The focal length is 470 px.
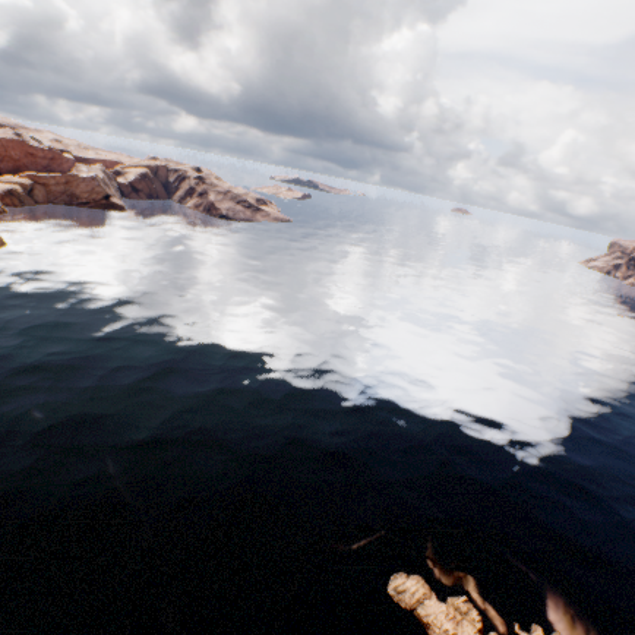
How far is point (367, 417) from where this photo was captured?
4437 centimetres

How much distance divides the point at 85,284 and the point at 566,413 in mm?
64075

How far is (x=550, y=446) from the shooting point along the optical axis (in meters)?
45.1

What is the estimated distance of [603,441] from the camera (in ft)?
159

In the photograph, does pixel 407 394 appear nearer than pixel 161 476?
No

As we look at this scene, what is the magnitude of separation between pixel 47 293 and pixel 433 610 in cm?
5732

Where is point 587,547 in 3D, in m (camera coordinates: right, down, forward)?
(19.49, 16.64, 31.98)

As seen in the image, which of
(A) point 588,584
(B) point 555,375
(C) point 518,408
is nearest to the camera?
(A) point 588,584

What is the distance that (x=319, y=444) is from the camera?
3860cm

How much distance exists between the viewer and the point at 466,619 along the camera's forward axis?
23.9 meters

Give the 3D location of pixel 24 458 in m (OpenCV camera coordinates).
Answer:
(-19.85, 9.62, 30.95)

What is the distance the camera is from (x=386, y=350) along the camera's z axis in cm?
6222

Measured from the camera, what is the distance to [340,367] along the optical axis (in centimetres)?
5424

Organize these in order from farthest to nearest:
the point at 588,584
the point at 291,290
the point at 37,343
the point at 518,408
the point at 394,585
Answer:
the point at 291,290
the point at 518,408
the point at 37,343
the point at 588,584
the point at 394,585

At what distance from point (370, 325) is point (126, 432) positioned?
4266 centimetres

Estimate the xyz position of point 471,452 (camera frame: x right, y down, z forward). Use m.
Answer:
(14.14, 12.45, 41.58)

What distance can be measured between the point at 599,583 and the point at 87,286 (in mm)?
65425

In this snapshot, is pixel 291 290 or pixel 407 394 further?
pixel 291 290

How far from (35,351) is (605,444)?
58233 mm

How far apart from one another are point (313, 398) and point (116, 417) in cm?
1817

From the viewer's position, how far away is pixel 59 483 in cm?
2931

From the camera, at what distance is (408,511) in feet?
107

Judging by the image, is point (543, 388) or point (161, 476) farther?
point (543, 388)
